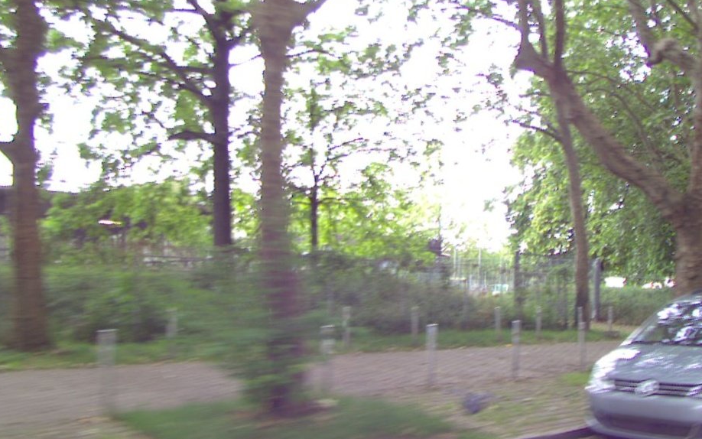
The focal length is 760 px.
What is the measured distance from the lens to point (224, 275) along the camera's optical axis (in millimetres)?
7654

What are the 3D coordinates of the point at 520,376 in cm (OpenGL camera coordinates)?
(277, -246, -1218)

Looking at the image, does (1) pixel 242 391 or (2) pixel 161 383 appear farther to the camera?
(2) pixel 161 383

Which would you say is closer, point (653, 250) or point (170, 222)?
point (170, 222)

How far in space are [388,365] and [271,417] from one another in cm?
592

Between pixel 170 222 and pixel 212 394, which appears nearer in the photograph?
pixel 212 394

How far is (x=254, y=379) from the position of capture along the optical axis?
7.04 m

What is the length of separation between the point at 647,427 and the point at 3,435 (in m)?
6.14

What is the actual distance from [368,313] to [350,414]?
1142cm

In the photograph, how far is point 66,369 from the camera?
11.3 metres

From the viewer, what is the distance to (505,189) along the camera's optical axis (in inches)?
2105

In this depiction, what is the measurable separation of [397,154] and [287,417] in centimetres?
2524

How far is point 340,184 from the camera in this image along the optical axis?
32715 mm

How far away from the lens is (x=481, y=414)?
344 inches

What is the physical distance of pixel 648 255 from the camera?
36.1 meters

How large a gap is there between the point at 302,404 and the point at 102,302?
26.9 ft

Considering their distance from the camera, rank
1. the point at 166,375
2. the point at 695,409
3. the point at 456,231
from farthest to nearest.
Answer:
the point at 456,231, the point at 166,375, the point at 695,409

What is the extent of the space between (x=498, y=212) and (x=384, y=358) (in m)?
50.6

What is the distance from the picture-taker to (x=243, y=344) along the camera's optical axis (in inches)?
297

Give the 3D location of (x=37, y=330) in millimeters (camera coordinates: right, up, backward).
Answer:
(-5276, -1801, -12642)

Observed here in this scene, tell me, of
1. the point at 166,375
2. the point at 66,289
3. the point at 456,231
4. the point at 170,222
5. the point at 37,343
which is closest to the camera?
the point at 166,375

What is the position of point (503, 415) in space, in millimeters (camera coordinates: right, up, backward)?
(1787, -2201, -8693)

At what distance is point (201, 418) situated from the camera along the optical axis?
7118mm
